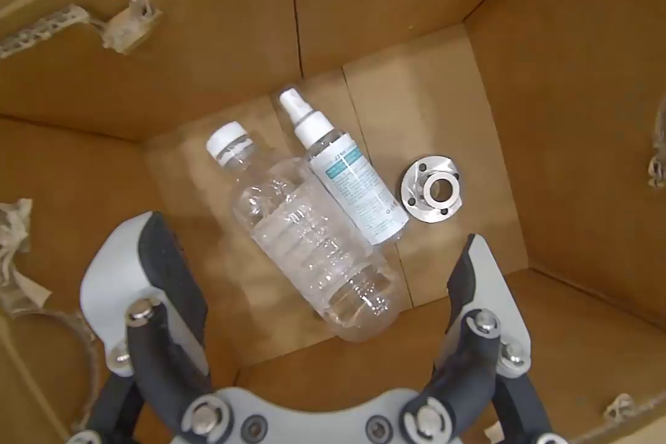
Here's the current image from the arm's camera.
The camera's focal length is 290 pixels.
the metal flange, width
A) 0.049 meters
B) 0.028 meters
A)
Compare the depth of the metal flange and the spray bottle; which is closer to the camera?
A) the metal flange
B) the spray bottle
B)
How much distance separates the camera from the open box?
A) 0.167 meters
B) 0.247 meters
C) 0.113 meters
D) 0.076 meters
A)
